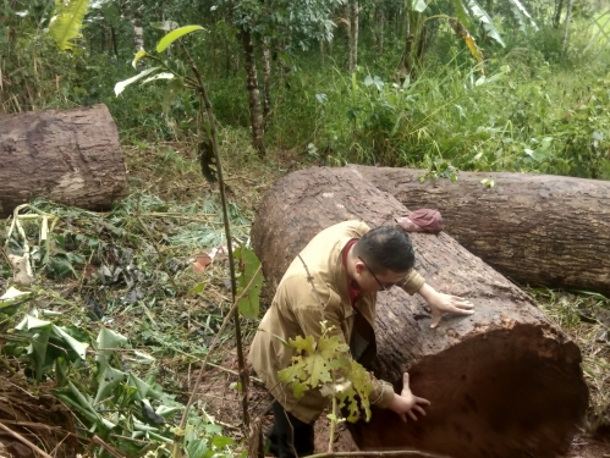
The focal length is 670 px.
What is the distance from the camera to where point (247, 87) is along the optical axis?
7.11 meters

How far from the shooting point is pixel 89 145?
530cm

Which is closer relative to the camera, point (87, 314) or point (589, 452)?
point (589, 452)

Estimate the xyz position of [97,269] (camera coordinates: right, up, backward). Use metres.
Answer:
(-1.46, -0.28, -4.70)

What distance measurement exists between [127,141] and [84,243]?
84.4 inches

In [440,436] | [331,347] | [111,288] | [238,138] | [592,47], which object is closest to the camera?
[331,347]

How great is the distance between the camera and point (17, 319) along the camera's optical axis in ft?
7.17

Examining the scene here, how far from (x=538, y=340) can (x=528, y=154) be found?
307 centimetres

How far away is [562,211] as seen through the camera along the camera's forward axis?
4564 mm

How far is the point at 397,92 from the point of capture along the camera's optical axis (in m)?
6.40

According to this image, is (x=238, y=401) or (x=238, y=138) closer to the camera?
(x=238, y=401)

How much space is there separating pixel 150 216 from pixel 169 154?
117 cm

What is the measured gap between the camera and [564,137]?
5595mm

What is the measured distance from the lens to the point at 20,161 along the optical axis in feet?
16.6

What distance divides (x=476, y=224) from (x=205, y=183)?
8.49 feet

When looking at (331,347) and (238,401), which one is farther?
(238,401)

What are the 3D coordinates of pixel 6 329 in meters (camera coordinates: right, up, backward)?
(-0.92, -0.31, -2.07)

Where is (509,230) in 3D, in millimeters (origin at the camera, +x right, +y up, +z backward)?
(1402, -9, -4641)

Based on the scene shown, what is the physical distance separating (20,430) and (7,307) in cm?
40

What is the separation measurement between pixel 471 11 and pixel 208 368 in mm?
6107

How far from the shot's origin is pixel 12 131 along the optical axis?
5.20m

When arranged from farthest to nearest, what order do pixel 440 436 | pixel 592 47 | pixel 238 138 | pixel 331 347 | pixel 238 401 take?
pixel 592 47
pixel 238 138
pixel 238 401
pixel 440 436
pixel 331 347

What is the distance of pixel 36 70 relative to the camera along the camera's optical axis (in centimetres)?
607
